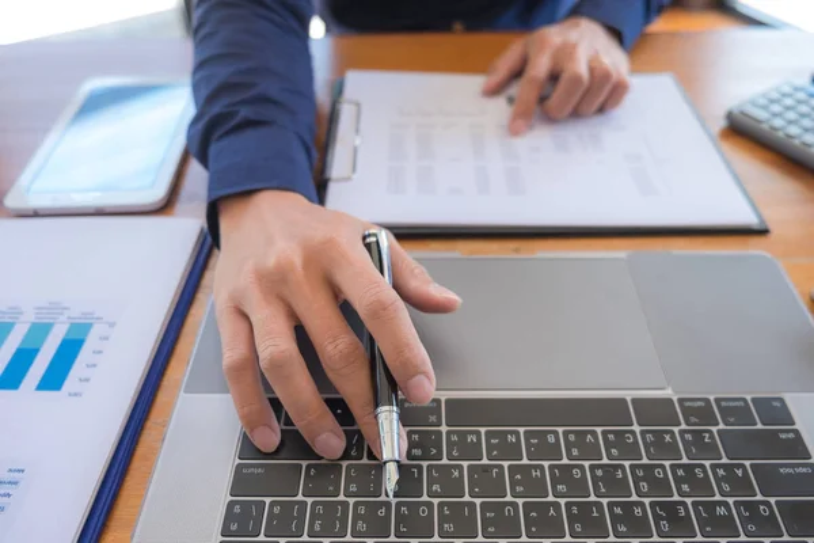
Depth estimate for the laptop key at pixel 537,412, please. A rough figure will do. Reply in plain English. The laptop key at pixel 537,412 sits 450 mm from the camera.
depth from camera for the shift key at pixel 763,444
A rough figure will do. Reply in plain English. The distance from the camera to the shift key at pixel 763,444 comes out to 437 mm.
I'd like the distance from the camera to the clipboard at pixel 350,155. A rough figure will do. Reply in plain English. In this image, the depth of the clipboard at pixel 350,155 is roughly 599 mm.
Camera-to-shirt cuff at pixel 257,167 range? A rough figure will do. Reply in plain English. The shirt cuff at pixel 257,167 is at a depth of 542 mm.
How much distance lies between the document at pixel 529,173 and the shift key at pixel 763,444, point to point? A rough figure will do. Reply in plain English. The distance of the document at pixel 529,173 from the shift key at pixel 763,444 is about 231 mm.
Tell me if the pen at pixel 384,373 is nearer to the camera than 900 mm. yes
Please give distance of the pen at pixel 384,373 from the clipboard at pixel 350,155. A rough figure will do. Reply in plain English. From the pen at pixel 384,373 to the clipboard at pixel 350,155 it is 208 mm.
